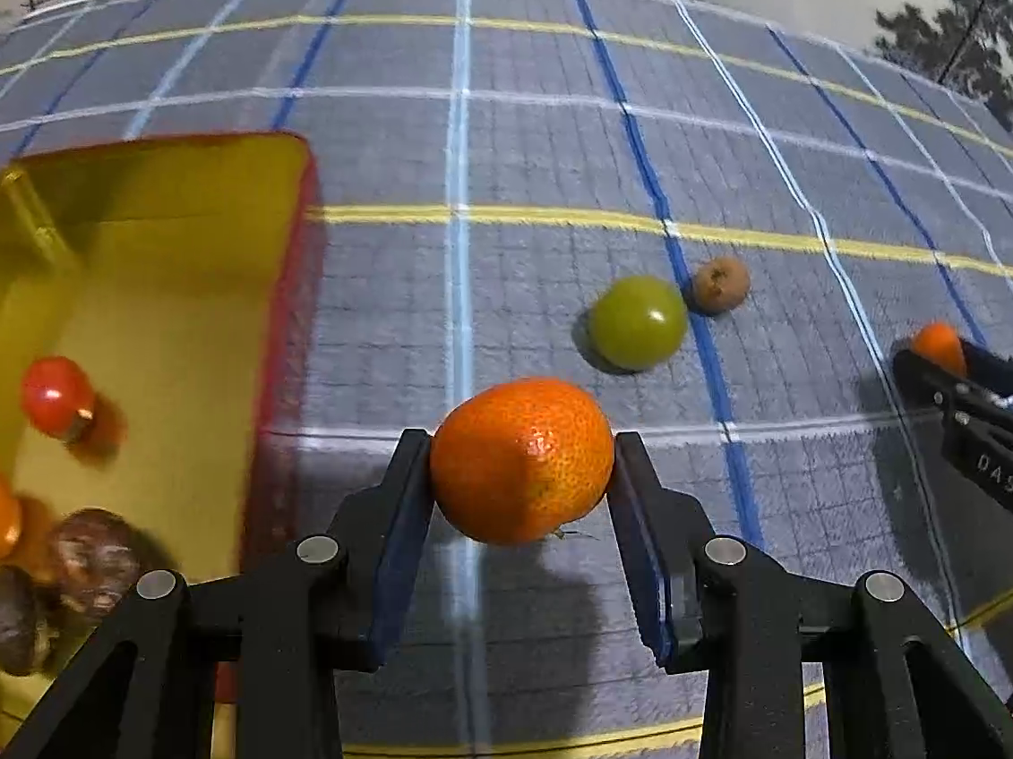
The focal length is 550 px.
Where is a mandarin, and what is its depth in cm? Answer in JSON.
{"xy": [523, 473], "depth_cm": 9.6}
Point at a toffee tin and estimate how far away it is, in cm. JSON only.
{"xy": [69, 251], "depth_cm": 20.9}
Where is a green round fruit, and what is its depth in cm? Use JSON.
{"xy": [638, 321], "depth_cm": 19.3}
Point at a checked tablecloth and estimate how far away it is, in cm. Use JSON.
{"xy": [481, 144], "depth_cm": 28.9}
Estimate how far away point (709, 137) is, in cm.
32.7
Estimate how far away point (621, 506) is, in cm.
9.8
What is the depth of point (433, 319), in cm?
21.8
